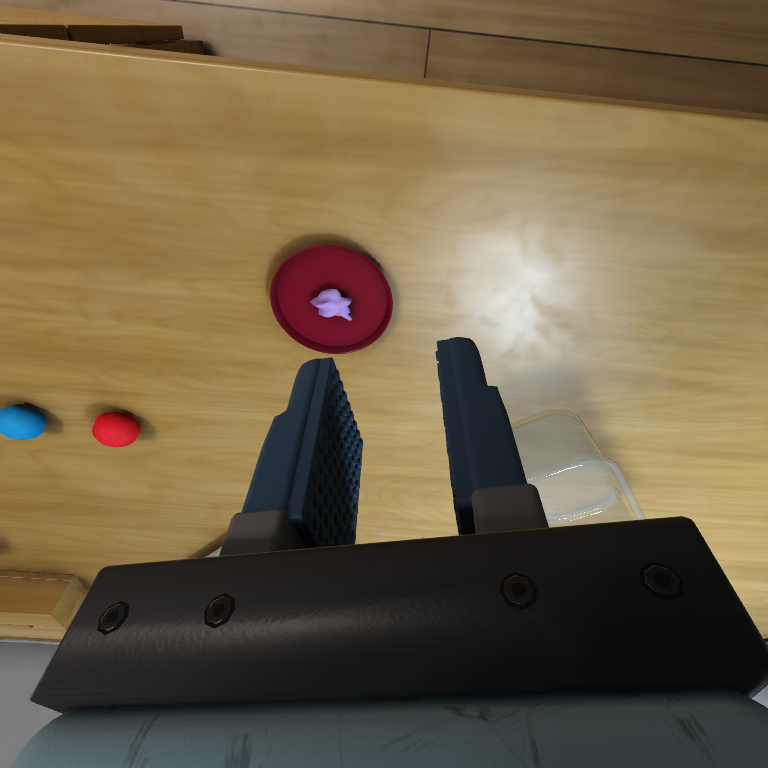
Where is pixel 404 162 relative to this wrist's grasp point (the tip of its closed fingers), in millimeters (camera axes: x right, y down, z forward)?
(6, -112, 77)

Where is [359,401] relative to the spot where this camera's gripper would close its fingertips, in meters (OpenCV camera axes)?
(-0.021, 0.009, 0.179)

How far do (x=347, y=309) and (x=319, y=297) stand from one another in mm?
18

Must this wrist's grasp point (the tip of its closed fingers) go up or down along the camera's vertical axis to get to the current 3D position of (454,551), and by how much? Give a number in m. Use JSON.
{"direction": "down", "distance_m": 0.021}

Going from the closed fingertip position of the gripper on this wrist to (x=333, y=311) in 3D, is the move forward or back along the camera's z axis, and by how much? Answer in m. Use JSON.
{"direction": "forward", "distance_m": 0.118}

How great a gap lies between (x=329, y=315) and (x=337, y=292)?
1.4 cm

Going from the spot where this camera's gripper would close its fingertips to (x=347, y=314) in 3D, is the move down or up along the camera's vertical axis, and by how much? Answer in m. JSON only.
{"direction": "up", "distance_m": 0.046}

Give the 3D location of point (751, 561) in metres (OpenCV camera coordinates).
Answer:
(0.379, 0.183, 0.441)

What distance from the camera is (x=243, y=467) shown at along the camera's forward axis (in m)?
0.361

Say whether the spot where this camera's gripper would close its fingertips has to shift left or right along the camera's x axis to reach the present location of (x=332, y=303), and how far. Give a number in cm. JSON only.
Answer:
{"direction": "left", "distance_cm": 3.3}

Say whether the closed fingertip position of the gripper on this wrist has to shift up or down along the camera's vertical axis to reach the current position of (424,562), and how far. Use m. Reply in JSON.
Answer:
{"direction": "down", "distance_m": 0.022}

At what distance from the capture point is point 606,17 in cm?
73.7

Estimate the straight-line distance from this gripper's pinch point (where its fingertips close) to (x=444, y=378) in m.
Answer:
0.030

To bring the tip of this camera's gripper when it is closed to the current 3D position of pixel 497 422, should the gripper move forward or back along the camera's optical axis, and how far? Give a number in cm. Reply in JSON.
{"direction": "back", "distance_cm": 4.2}

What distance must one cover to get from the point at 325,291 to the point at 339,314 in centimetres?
1.6

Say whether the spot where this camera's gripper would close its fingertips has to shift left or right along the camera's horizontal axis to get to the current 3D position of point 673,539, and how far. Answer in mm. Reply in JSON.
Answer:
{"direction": "right", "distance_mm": 36}

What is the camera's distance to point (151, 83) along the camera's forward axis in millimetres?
190

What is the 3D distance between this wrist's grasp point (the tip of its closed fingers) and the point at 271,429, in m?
0.043

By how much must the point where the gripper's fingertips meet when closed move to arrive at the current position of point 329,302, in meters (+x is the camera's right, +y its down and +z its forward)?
(-0.035, -0.051, 0.114)

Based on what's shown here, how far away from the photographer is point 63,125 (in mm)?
201
